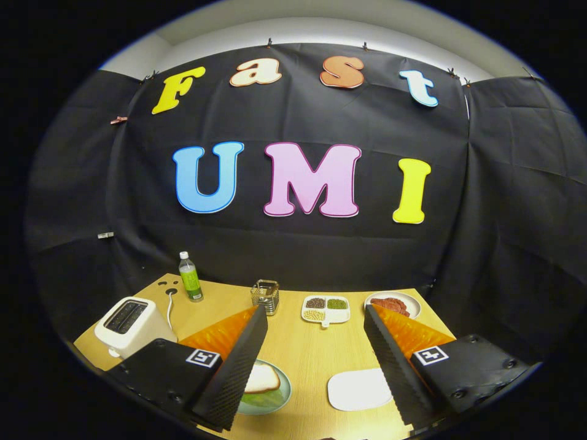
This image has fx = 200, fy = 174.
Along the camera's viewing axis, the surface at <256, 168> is 75.5 cm out.
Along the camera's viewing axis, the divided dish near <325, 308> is 60.8 cm out.
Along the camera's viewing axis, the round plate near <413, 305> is 55.4 cm out.
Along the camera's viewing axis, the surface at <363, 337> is 46.2 cm out.
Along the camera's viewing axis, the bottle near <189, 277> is 62.4 cm out.
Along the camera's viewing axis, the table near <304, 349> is 43.1 cm out.
